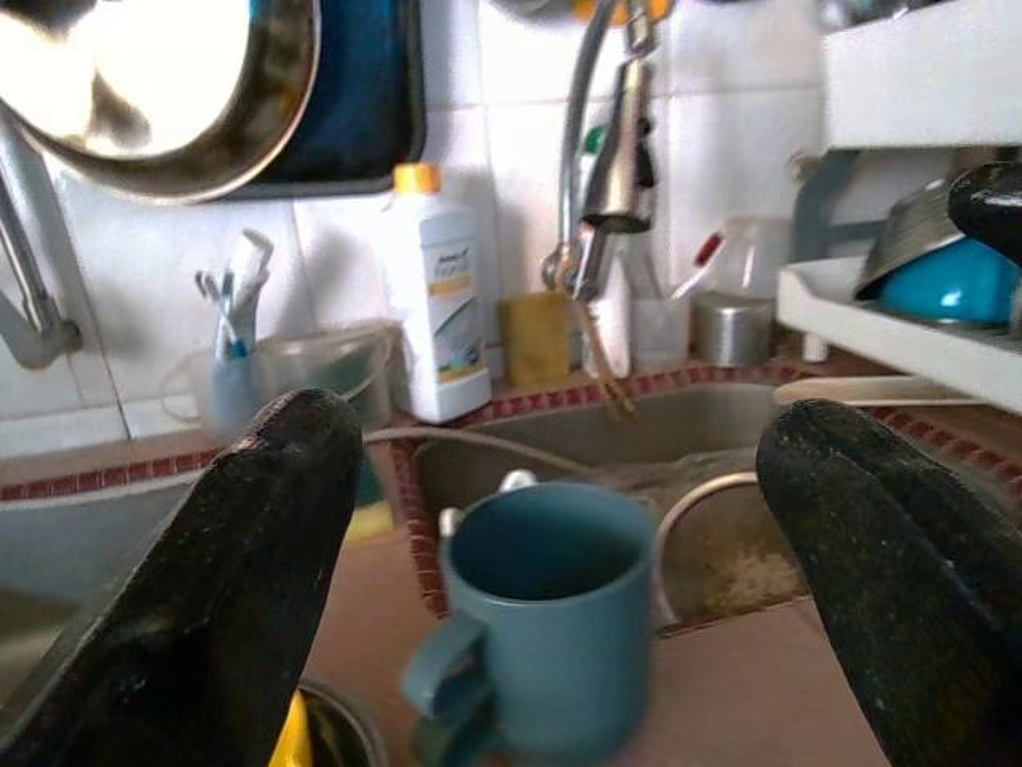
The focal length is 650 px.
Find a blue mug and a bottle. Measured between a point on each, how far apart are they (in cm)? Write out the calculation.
Blue mug: pixel (534, 670), depth ≈ 22.5 cm
Bottle: pixel (427, 238), depth ≈ 53.1 cm
Gap in the image plane ≈ 23.0 cm
Depth gap = 53.1 − 22.5 = 30.6 cm
Straight-line distance = √(gap in the image plane² + depth gap²) = √(23.0² + 30.6²) = 38.3 cm
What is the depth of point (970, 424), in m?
0.50
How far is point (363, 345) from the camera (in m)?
0.54
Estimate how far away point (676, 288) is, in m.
0.68
